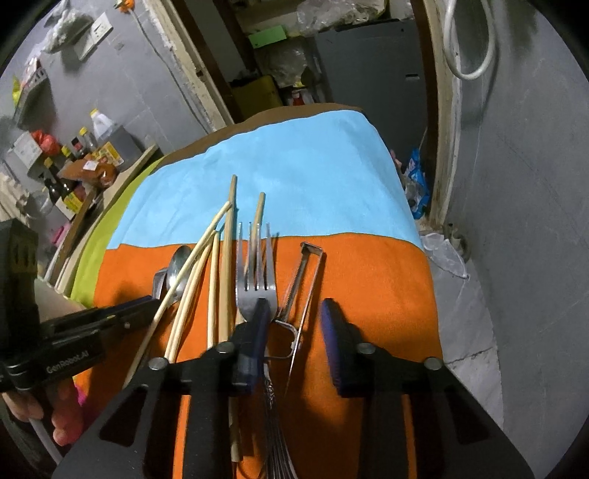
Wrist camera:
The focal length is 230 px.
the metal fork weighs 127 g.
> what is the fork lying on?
the fork is lying on the orange part of the cloth.
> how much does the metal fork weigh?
127 g
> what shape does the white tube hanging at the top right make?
a u-shaped loop
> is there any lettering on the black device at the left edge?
yes, there's some light lettering on it.
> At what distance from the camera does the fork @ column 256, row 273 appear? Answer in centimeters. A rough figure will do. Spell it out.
Fourteen centimetres.
